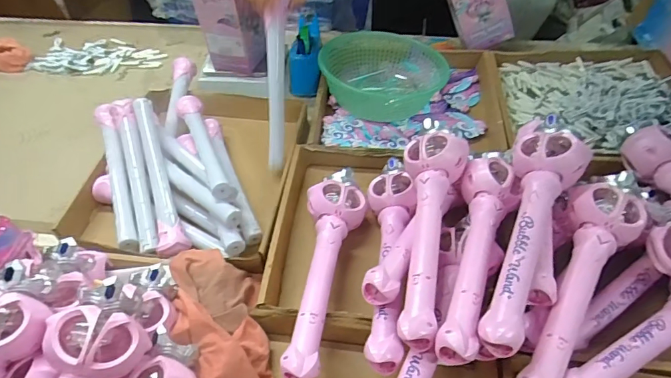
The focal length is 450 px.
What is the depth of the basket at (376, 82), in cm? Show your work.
Endpoints: (319, 70), (450, 70)
True span ≈ 28.9 cm
Span in pixels = 450 - 319 = 131 px
Depth = focal length * true span / span in pixels = 450 * 28.9 / 131 = 99.3 cm
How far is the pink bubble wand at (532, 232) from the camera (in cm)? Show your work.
Endpoints: (556, 128), (496, 358)
True span ≈ 31.6 cm
Span in pixels = sqrt((556 - 496)^2 + (358 - 128)^2) = 238 px
Depth = focal length * true span / span in pixels = 450 * 31.6 / 238 = 59.7 cm
